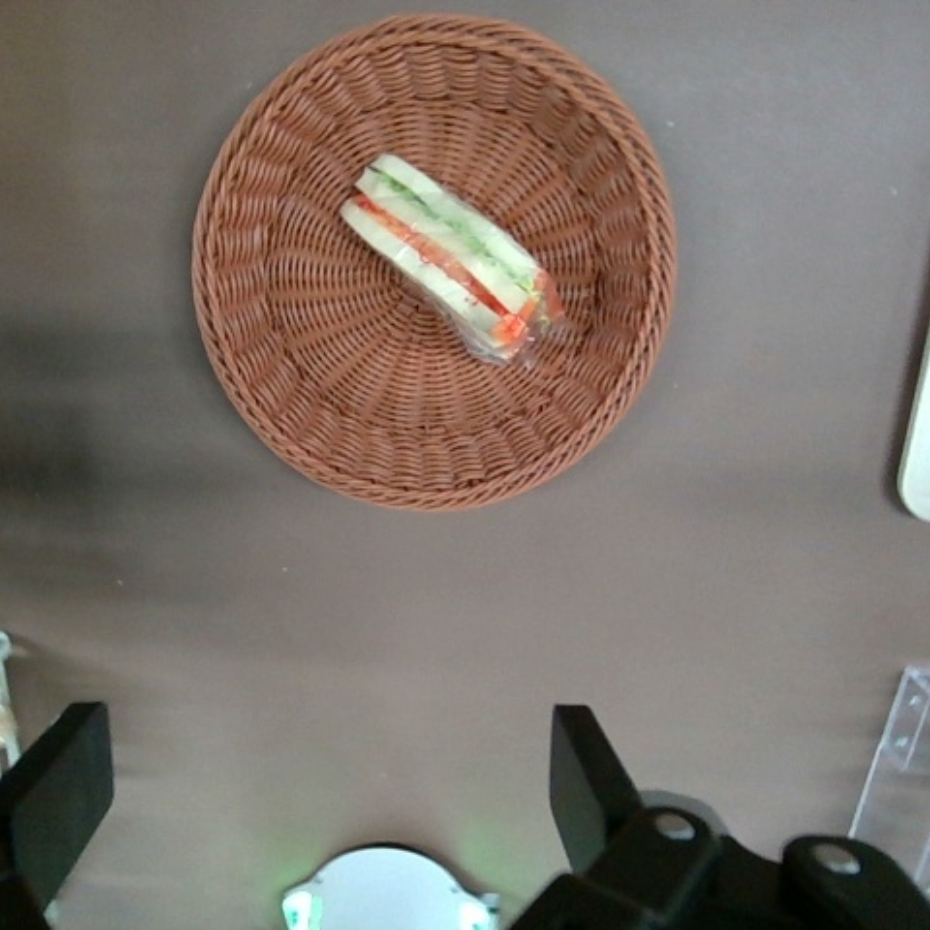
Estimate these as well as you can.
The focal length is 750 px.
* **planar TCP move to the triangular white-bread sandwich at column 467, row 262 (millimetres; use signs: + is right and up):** 54, 125
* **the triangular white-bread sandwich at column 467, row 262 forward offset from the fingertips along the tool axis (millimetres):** 263
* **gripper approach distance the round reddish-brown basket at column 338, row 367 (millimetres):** 372
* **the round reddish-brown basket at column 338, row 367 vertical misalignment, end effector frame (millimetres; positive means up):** 66
